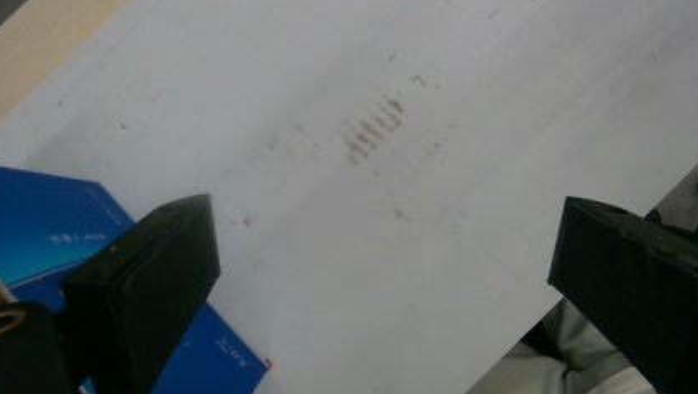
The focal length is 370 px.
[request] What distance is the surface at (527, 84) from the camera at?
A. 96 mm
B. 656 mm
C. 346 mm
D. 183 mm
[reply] C. 346 mm
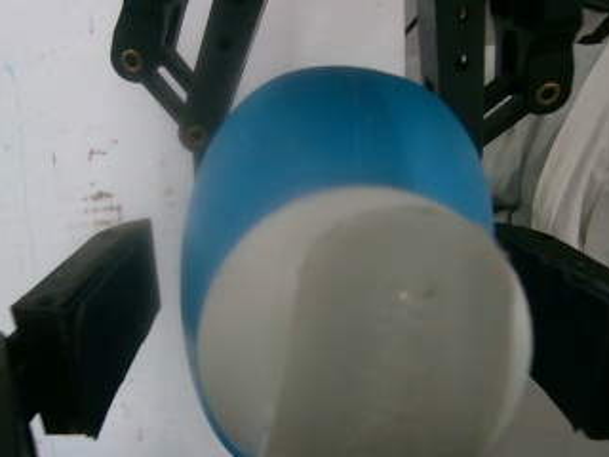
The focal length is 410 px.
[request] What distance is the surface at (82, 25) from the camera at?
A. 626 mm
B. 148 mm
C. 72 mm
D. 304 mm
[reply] D. 304 mm
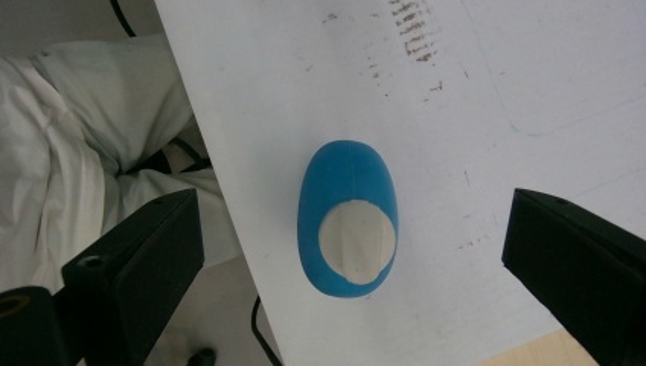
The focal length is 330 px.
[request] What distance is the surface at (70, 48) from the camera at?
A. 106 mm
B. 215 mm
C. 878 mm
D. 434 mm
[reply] D. 434 mm
